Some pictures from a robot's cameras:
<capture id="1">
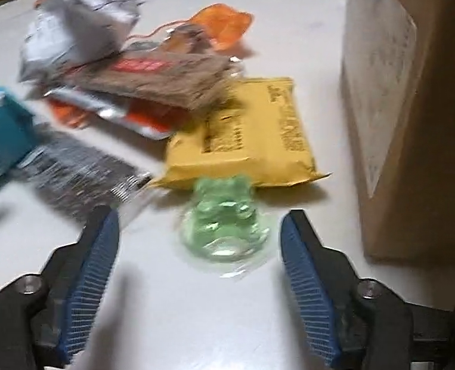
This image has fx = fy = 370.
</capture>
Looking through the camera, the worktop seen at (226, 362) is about 0.118 m away.
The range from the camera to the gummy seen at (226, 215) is 0.144 m.
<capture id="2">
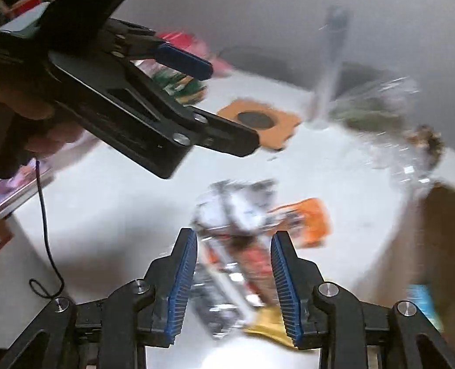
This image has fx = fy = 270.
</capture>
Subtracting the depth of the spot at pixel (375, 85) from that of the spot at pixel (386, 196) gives -0.082 m.
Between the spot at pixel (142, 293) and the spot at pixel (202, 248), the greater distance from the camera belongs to the spot at pixel (202, 248).
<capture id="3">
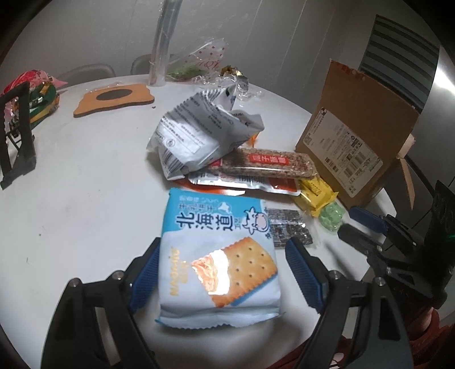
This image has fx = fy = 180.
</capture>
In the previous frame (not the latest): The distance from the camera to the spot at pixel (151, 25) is 1.437 m.
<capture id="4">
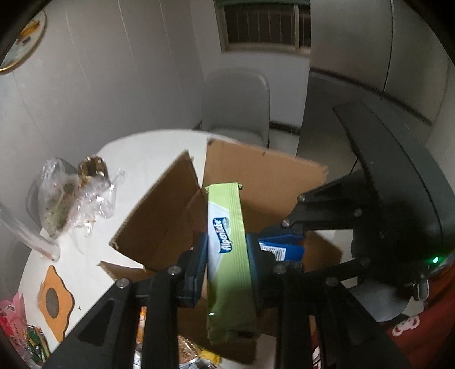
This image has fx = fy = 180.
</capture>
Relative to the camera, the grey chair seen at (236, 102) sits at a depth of 0.905 m.
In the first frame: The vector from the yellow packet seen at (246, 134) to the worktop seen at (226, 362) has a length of 0.104 m.
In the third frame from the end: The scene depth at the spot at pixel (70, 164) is 0.460 m.
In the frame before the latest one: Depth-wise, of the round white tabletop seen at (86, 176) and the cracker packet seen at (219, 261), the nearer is the cracker packet.
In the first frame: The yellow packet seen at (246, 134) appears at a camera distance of 0.176 m.
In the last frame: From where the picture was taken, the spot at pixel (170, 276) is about 0.070 m away.
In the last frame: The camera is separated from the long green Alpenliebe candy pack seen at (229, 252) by 0.100 m.
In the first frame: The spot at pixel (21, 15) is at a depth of 0.415 m.
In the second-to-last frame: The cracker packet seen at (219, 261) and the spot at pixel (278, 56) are 1.544 m apart.
